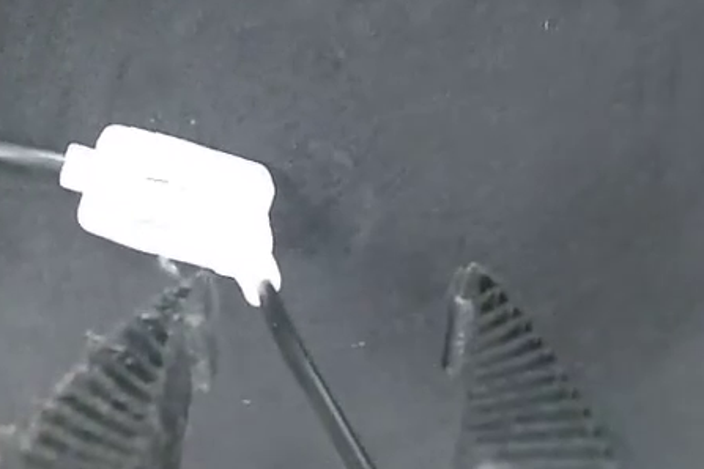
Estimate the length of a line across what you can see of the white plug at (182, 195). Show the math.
Actual size ≈ 3.2 cm
Edges: (157, 253), (205, 147)
Size in pixels = √((205 - 157)² + (253 - 147)²) = 116 px
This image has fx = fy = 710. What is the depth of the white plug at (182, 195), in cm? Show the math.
Depth = focal length × actual size / size in pixels = 710 × 3.2 / 116 = 19.6 cm
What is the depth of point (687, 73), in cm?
21.8
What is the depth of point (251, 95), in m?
0.203
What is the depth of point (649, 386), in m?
0.249
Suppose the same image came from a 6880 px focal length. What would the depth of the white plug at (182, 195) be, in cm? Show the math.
Depth = focal length × actual size / size in pixels = 6880 × 3.2 / 116 = 189.8 cm
